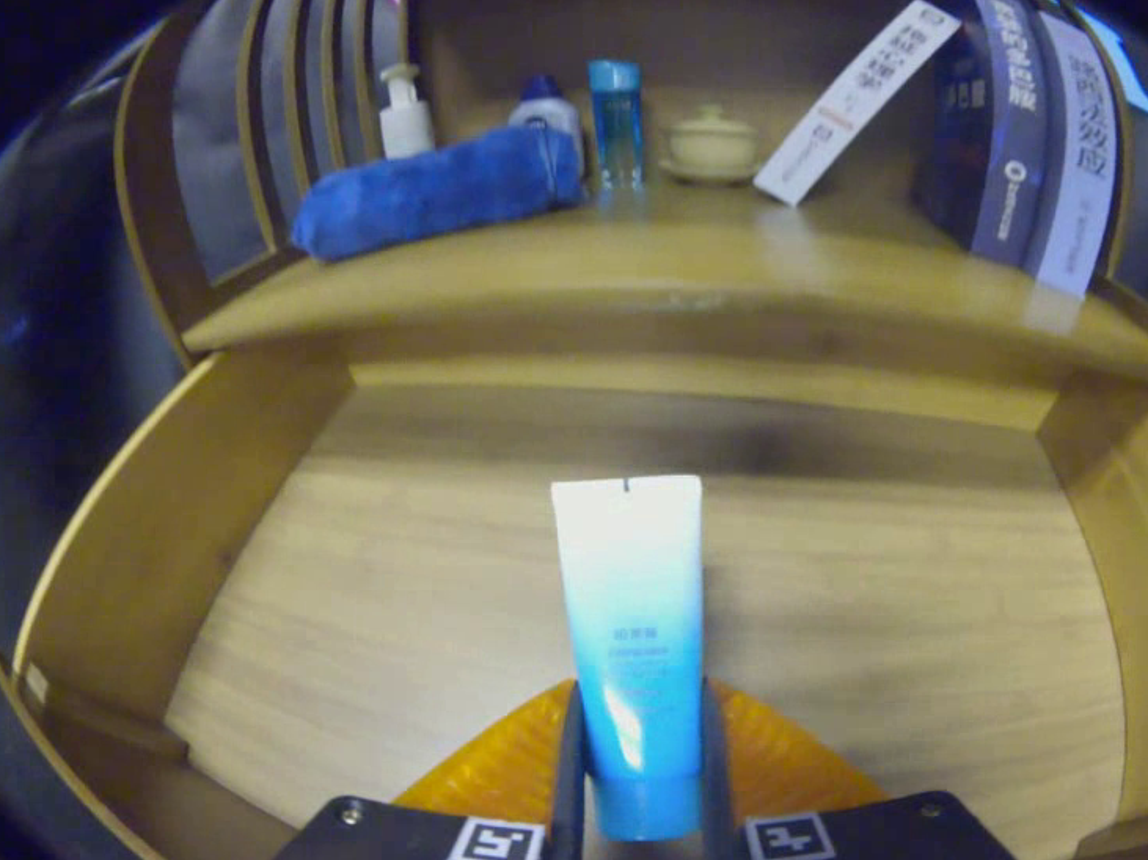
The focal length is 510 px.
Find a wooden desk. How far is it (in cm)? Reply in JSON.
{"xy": [696, 281], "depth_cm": 16.3}
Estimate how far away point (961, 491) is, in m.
0.248
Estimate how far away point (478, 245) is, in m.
0.219
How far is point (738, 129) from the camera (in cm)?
27.9
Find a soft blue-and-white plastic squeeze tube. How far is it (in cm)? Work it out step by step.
Location: (630, 626)
Edge pixels: (574, 662), (702, 656)
Span in pixels = sqrt((702 - 574)^2 + (662 - 656)^2) = 128 px
True span ≈ 3.2 cm
Depth = focal length * true span / span in pixels = 510 * 3.2 / 128 = 12.8 cm
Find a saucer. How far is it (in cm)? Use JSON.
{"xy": [713, 176], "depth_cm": 31.7}
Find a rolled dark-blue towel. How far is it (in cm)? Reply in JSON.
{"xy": [435, 189], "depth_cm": 21.2}
